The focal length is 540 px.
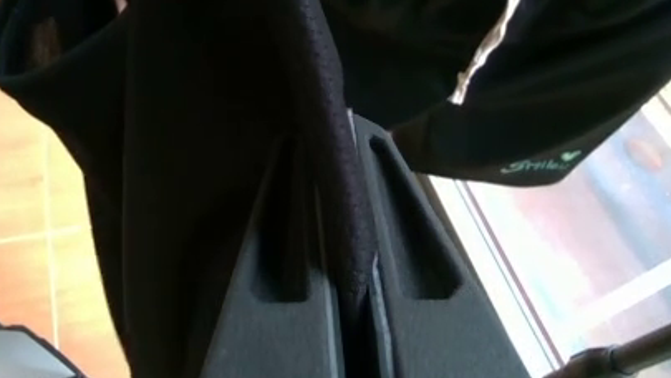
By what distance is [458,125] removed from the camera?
58.3 centimetres

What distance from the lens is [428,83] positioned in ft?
1.71

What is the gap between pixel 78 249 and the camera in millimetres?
1223

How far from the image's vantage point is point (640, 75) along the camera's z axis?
1.582ft

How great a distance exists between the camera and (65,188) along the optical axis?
129.7 cm

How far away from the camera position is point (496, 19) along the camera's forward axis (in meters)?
0.43

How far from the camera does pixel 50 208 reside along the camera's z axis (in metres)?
1.26

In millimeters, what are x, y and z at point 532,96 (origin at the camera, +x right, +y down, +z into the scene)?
(186, -89, 520)

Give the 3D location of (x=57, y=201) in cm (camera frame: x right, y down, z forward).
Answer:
(-69.4, 3.1, 127.3)

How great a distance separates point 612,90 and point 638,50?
0.05m

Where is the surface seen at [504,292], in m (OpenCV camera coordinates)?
(0.419, 0.257, 1.398)

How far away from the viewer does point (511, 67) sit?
1.614 feet

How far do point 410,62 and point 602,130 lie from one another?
0.21 meters

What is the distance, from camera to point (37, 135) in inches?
53.28
